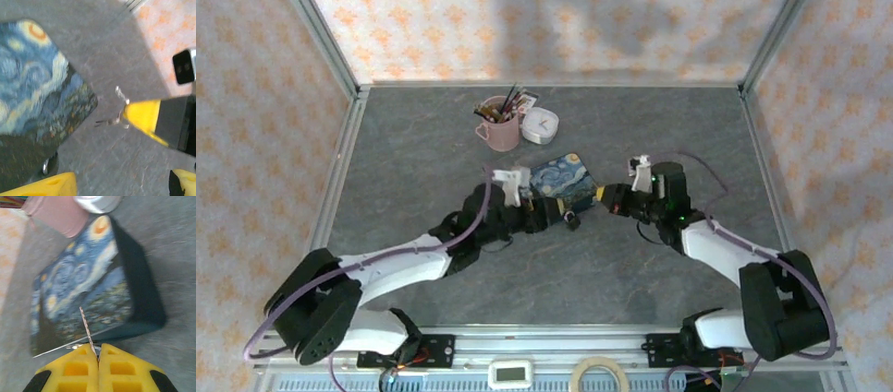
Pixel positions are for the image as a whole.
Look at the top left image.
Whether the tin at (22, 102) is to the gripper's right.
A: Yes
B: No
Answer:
B
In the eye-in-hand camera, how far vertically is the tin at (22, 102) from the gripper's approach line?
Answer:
Up: 0.9 centimeters
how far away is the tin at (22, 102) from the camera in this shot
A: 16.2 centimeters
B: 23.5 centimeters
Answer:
A
